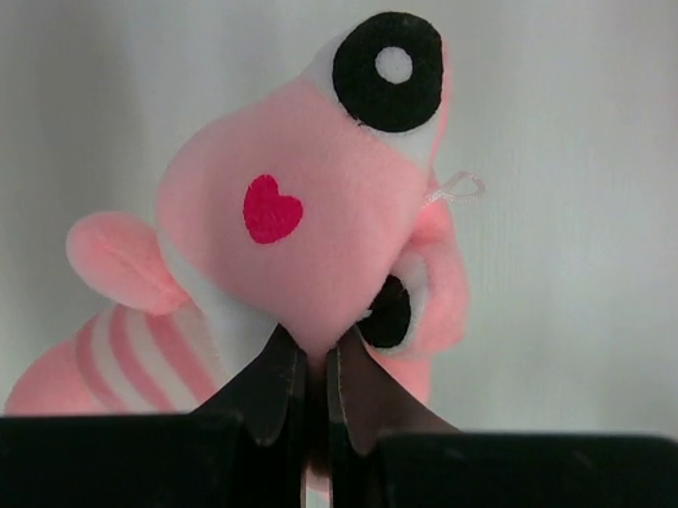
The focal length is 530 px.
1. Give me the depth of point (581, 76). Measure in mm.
395 mm, roughly.
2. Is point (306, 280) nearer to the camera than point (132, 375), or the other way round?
Point (306, 280), I think.
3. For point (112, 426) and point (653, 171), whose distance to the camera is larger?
Point (653, 171), it's more distant.
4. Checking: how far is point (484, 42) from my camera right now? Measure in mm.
Somewhere near 364 mm.
